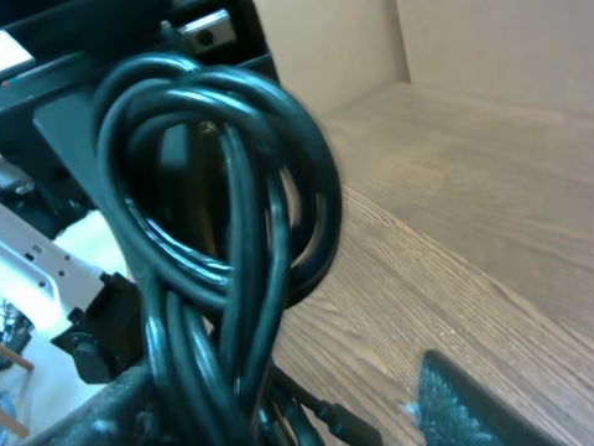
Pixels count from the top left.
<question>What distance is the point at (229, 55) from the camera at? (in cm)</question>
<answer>Close to 14.4 cm.</answer>
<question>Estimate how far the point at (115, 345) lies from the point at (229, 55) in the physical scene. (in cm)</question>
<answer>About 32.1 cm, straight-line.</answer>
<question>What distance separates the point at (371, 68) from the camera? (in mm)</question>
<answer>About 1048 mm from the camera.</answer>
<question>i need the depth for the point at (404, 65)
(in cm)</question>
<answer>The depth is 104.7 cm.</answer>
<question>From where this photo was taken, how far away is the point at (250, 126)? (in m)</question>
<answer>Somewhere near 0.078 m.</answer>
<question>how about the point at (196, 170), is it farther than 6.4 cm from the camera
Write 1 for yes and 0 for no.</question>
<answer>1</answer>
